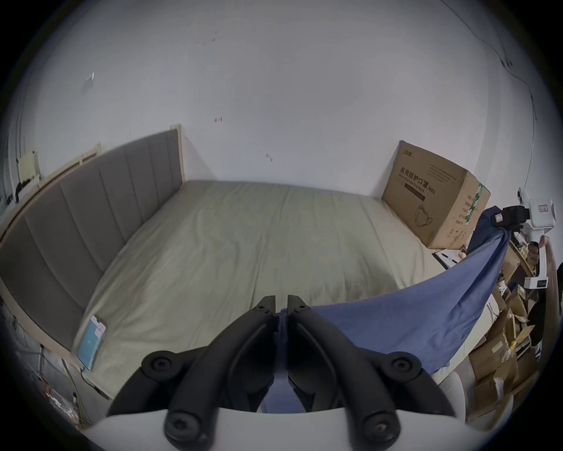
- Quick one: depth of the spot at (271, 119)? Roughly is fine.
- 85 centimetres
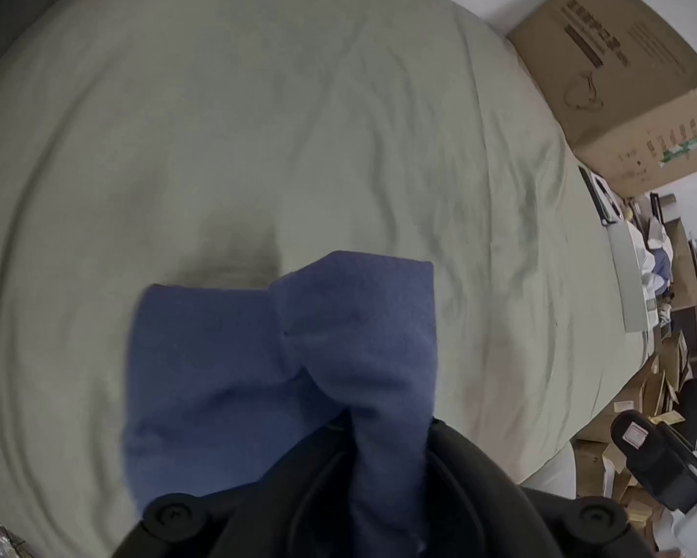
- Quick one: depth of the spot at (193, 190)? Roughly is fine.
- 18 centimetres
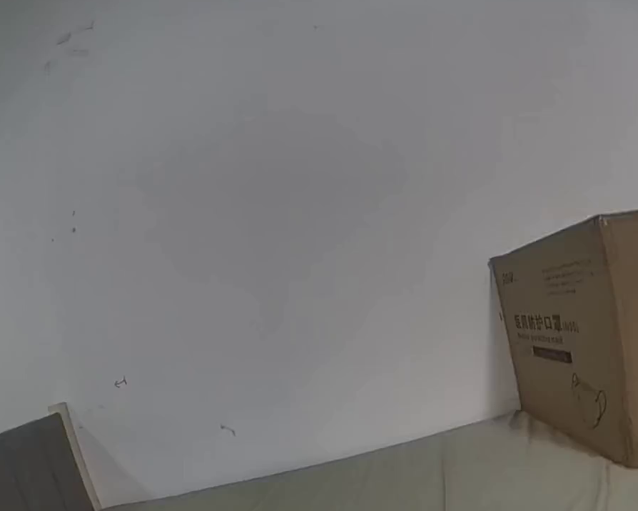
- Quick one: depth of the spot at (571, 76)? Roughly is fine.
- 128 centimetres
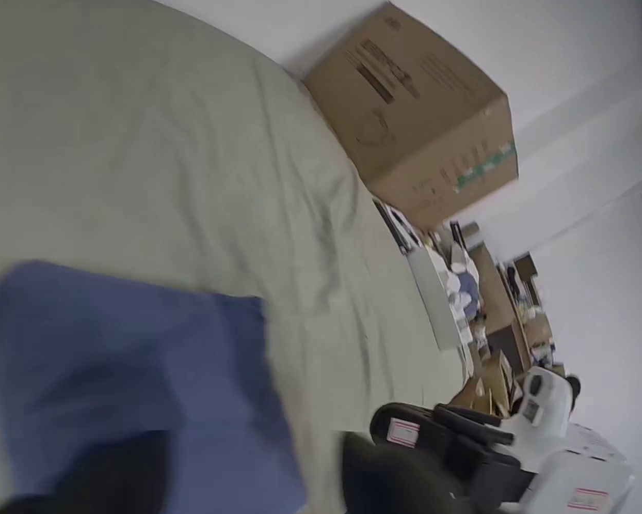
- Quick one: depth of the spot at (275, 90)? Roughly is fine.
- 70 centimetres
